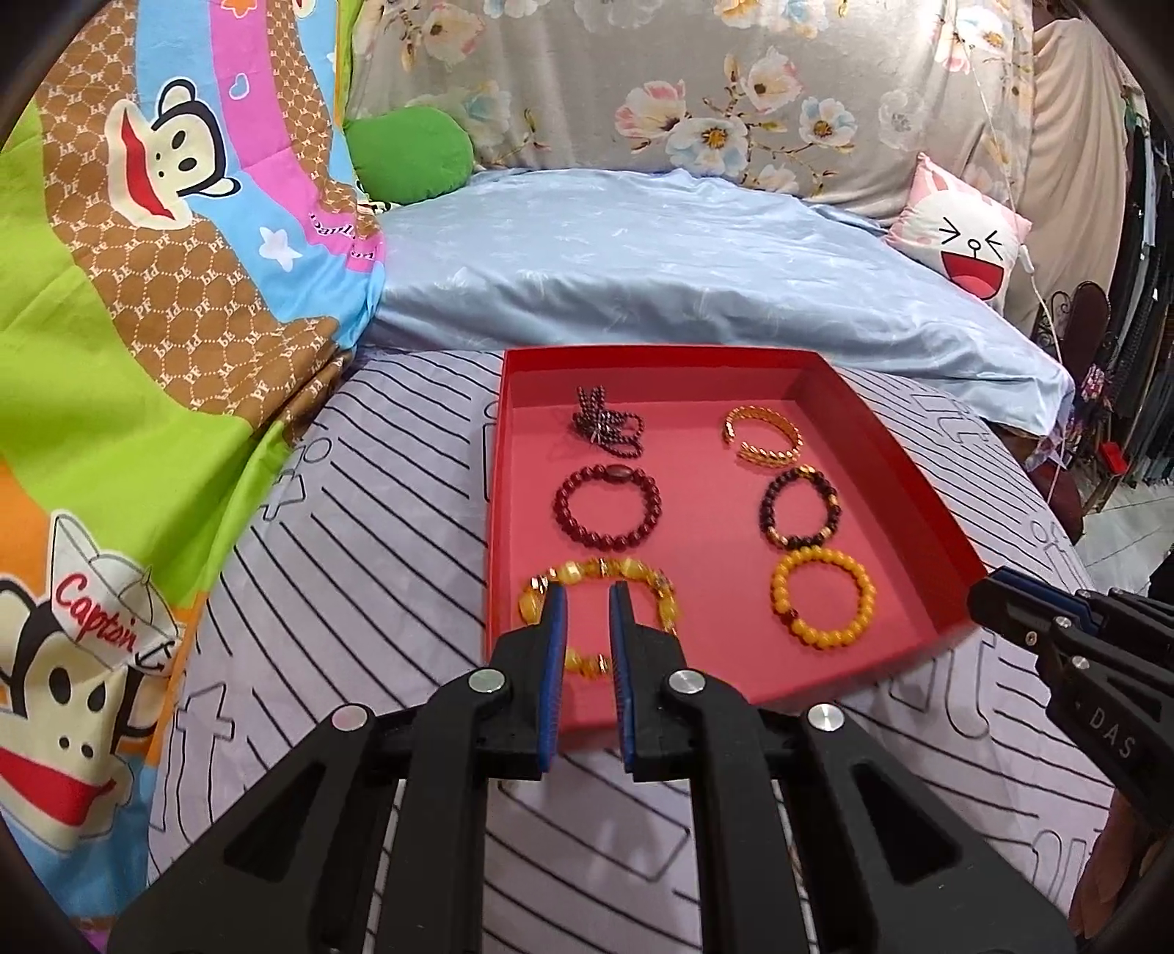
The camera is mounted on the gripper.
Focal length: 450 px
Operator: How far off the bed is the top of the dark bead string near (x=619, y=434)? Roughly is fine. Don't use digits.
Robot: thirty millimetres
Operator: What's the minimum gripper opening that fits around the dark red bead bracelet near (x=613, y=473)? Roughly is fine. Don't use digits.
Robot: sixty millimetres
